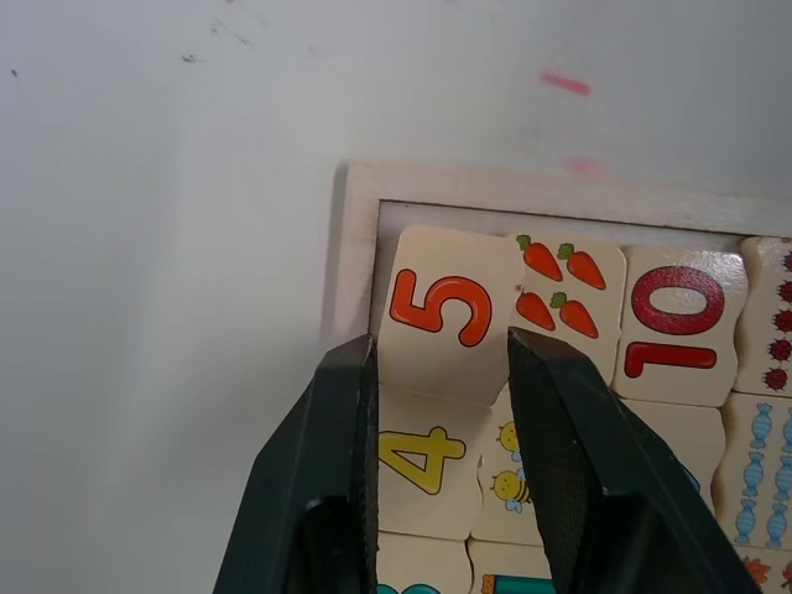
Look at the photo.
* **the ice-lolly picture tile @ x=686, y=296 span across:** 2.6 centimetres.
